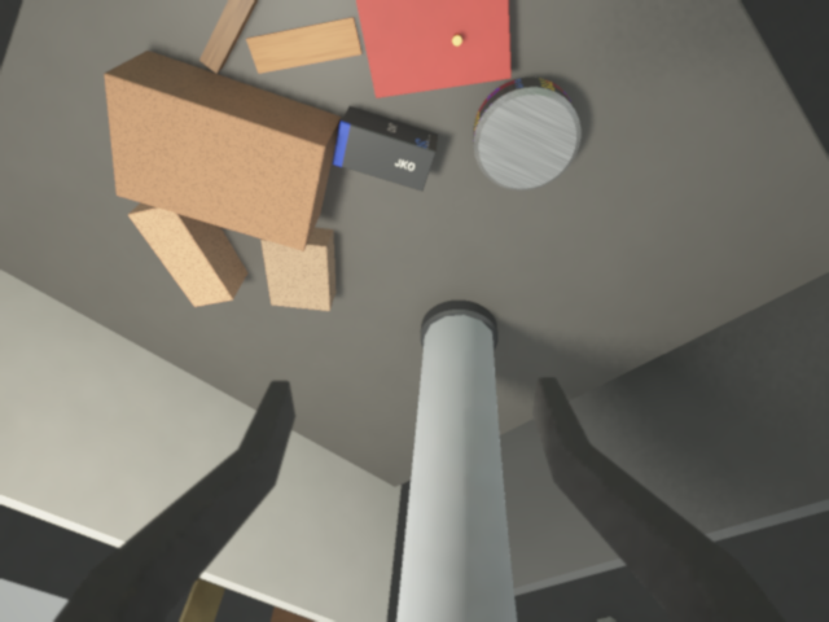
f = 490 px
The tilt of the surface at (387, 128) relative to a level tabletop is 90°.
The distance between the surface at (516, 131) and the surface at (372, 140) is 5 inches.
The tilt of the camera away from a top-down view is 41°.
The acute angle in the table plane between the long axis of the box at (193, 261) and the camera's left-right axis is 74°.
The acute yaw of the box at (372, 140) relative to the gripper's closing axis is 17°.
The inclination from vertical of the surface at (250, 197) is 90°.
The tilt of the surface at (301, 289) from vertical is 90°.
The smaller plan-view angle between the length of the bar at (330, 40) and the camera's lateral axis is 10°.
